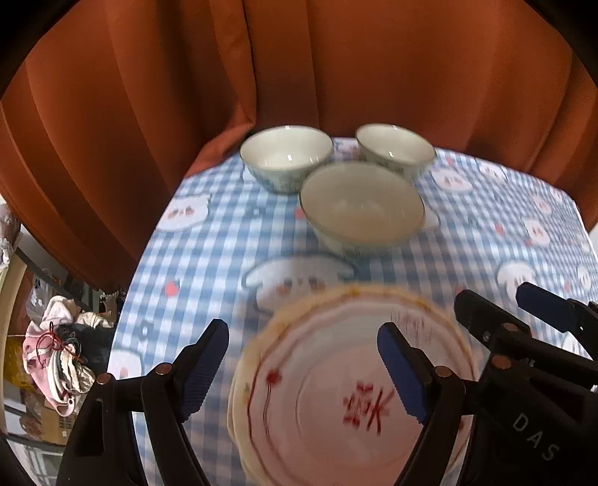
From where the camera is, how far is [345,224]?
247 millimetres

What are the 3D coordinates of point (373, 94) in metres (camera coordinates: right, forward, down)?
(0.132, 0.325, -0.304)

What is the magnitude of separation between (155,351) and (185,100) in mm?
449

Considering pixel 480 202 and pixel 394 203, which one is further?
pixel 480 202

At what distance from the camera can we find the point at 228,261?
10.49 inches

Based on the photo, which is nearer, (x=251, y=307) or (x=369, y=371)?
(x=369, y=371)

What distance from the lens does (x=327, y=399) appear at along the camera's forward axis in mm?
157

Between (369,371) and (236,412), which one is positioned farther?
(369,371)

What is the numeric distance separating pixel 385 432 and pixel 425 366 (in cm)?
11.7

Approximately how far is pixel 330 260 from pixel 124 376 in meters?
0.286

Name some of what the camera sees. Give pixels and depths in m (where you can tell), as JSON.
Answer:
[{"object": "red character", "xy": [378, 418], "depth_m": 0.145}, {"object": "orange curtain", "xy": [299, 56]}]

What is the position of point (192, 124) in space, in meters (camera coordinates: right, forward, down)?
(-0.232, 0.386, -0.291)

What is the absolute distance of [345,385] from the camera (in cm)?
16.3

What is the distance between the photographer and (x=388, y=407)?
150mm

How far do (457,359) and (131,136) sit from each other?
58.7 centimetres

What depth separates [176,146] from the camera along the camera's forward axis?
385 millimetres

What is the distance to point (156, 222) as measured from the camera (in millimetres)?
515

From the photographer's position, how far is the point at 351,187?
25.2 centimetres
